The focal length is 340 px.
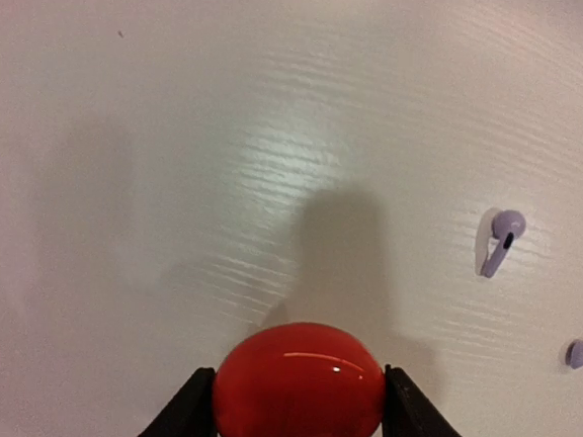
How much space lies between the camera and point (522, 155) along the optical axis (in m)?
0.137

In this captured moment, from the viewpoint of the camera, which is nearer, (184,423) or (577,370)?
(184,423)

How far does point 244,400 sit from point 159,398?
10.2 centimetres

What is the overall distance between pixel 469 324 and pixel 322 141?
10.8 cm

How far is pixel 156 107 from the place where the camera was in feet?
0.473

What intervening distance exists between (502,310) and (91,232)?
7.98 inches

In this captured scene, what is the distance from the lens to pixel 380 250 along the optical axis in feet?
0.468

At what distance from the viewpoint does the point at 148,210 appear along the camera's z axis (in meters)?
0.147

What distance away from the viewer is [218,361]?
0.149 m

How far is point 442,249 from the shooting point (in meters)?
0.141

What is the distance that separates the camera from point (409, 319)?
0.471ft

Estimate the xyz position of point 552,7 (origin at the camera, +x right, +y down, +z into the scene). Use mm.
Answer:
(148, -119, 130)

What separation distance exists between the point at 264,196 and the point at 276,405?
3.38 inches

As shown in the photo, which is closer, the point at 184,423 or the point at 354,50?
the point at 184,423

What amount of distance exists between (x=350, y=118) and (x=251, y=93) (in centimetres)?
4.4

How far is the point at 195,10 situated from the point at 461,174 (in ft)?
0.478

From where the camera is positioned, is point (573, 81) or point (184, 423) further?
point (573, 81)

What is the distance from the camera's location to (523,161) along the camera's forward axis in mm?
137

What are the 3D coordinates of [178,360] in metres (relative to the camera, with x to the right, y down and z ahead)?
(-0.054, 0.068, 0.150)

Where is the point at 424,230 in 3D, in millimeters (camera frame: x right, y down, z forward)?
(57, 5, 141)

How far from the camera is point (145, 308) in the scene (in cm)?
15.0
